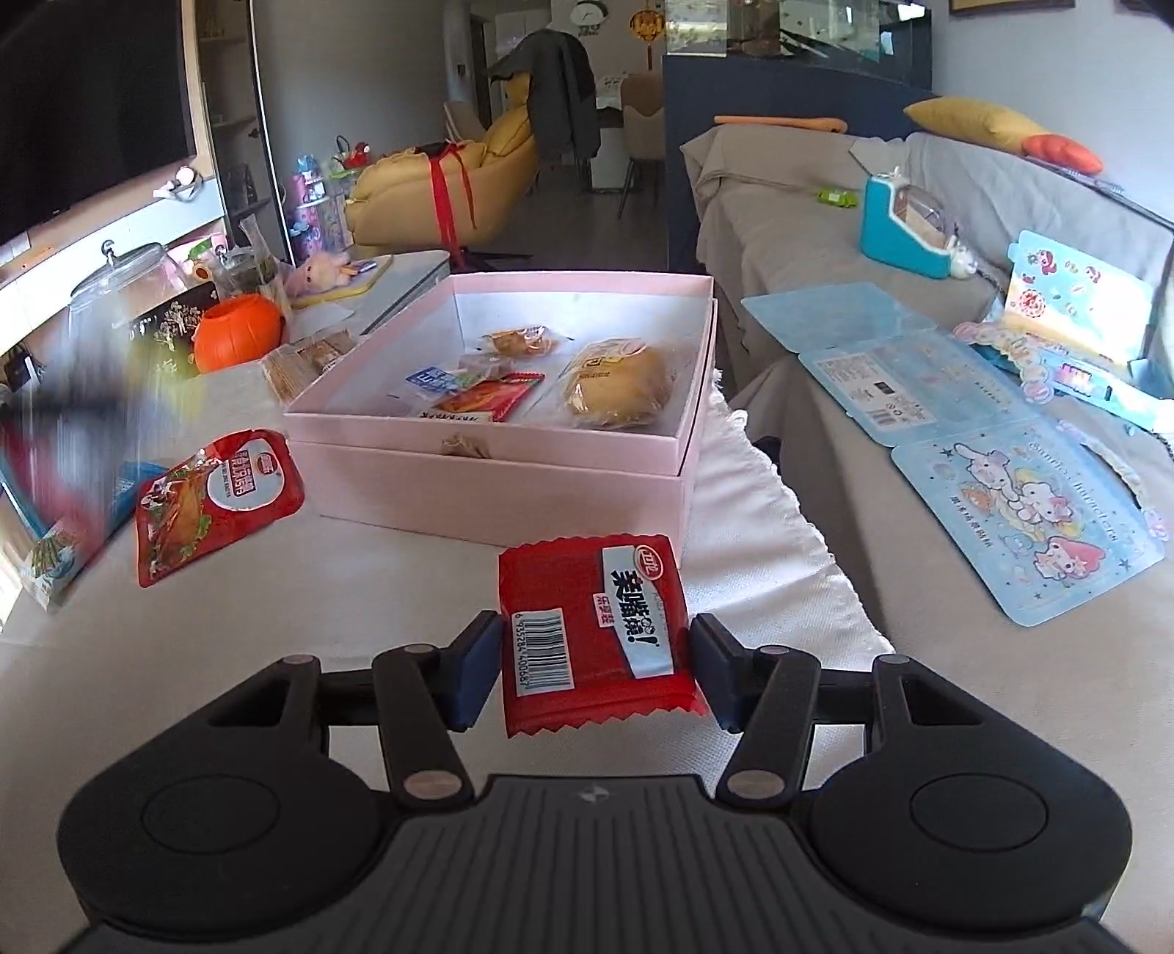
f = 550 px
> Down or up in the picture: which way must the red snack packet seen at (x=588, y=602) go to end up at the small pastry?
[A] down [B] up
B
> The open pink box seen at (x=500, y=456) stays where it is. Does the orange pumpkin-shaped container seen at (x=239, y=331) need to be moved left or right to reach it?
[A] left [B] right
B
> Within the camera frame, is the blue-white packet seen at (x=434, y=380) situated up or down from the red snack packet seen at (x=588, y=602)?
[A] up [B] down
A
> Against the red snack packet seen at (x=588, y=602), is the open pink box seen at (x=500, y=456) down or up in the picture?
[A] down [B] up
B
